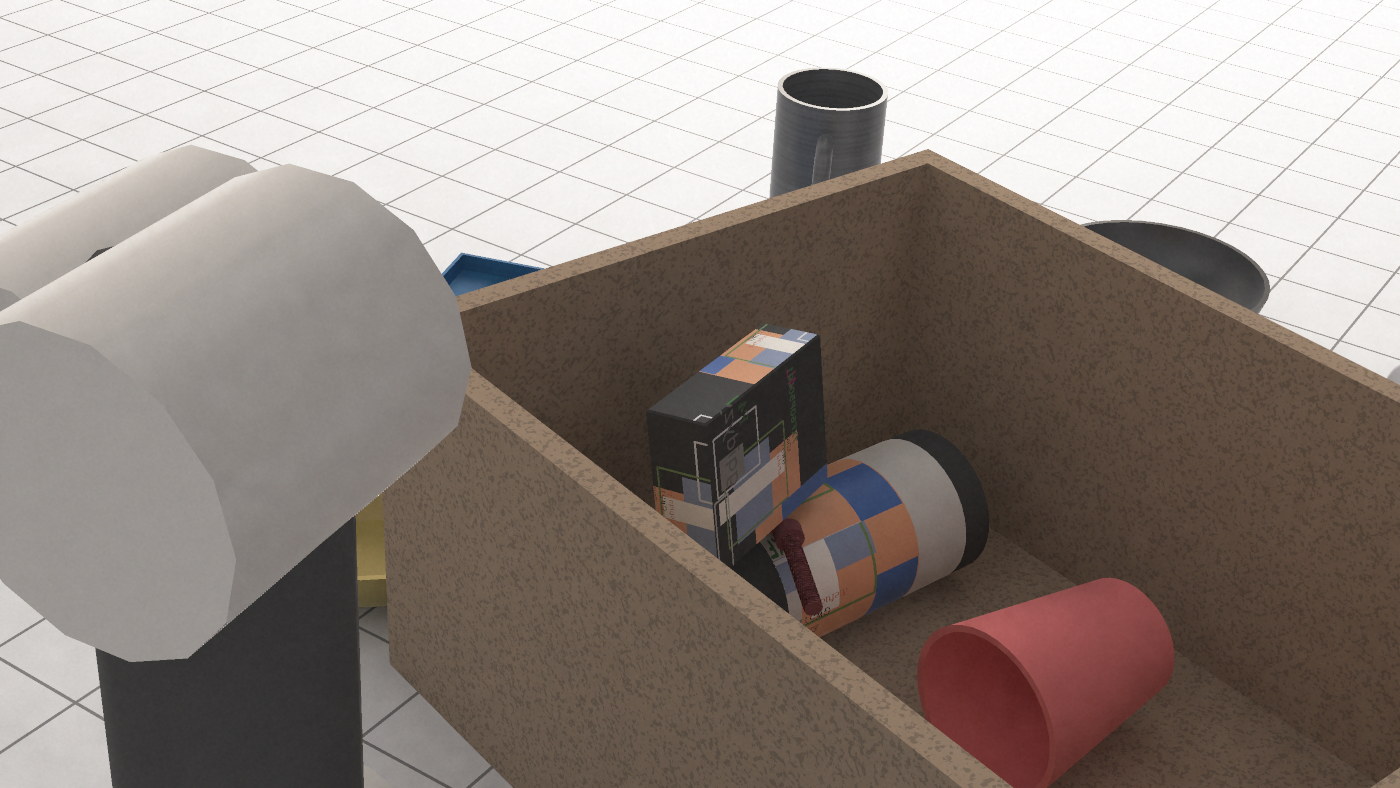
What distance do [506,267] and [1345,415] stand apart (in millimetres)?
532

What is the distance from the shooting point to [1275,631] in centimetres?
82.0

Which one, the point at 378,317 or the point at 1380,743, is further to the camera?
the point at 1380,743

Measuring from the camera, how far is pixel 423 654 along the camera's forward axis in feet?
2.65

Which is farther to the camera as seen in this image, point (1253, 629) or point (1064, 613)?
point (1253, 629)

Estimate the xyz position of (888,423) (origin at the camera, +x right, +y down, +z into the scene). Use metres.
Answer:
(0.095, 0.015, 0.974)

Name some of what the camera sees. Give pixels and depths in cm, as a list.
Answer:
- box [741,441]: 76.5 cm
- cup [1068,667]: 75.3 cm

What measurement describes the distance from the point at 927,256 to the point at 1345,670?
26.9 cm

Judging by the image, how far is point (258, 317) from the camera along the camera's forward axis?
409 millimetres

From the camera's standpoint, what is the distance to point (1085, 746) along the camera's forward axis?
2.498ft

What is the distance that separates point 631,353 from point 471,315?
9.2 centimetres

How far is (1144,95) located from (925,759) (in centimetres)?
97.8

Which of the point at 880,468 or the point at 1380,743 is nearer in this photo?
the point at 1380,743

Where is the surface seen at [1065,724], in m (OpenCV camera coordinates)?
(0.140, 0.127, 0.744)

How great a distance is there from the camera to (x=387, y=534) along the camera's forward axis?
0.80m

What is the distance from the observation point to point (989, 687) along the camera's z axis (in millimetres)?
812

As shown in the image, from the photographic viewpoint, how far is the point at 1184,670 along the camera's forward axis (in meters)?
0.86

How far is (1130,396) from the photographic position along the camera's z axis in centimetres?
84.6
